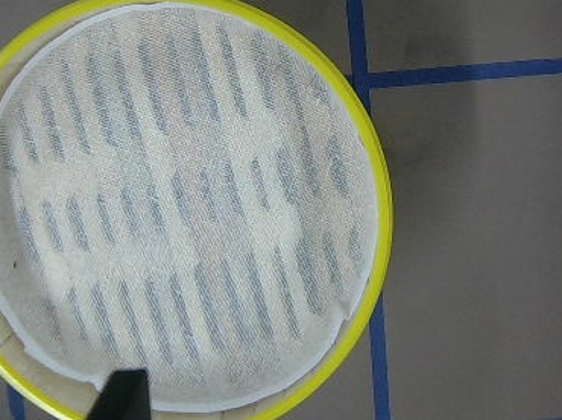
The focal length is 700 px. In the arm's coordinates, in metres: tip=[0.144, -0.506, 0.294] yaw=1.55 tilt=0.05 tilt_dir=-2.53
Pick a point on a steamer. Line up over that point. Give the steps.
Steamer: pixel (164, 211)
Where the gripper would land: (343, 210)
Gap right in the picture ~ -0.098 m
Gap up in the picture ~ -0.003 m
Picture right, in the arm's axes = (cos(yaw), sin(yaw)) = (cos(1.55), sin(1.55)) = (0.021, 1.000)
Picture up, in the arm's axes = (-sin(yaw), cos(yaw)) = (-1.000, 0.021)
Move = gap right * picture right + gap up * picture up = -0.098 * (0.021, 1.000) + (-0.003) * (-1.000, 0.021) = (0.001, -0.098) m
Target = tip + move = (0.144, -0.506) + (0.001, -0.098) = (0.145, -0.604) m
Distance to move = sqrt(0.001**2 + (-0.098)**2) = 0.098 m
Lined up before moving (within 0.02 m)? 0.098 >= 0.02, so no
